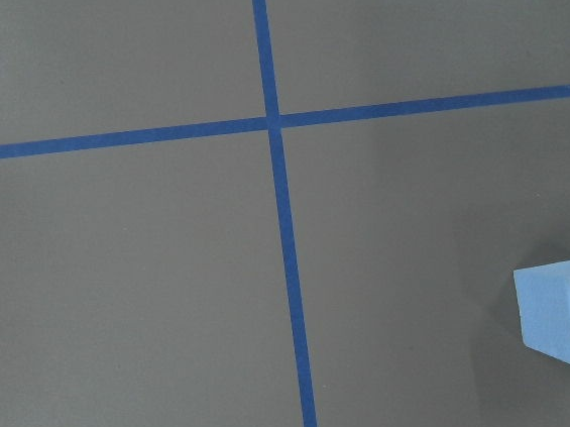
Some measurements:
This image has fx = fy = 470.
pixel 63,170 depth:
346 mm.
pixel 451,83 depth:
374 mm.
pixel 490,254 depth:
372 mm.
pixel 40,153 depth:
345 mm.
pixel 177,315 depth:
349 mm.
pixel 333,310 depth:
359 mm.
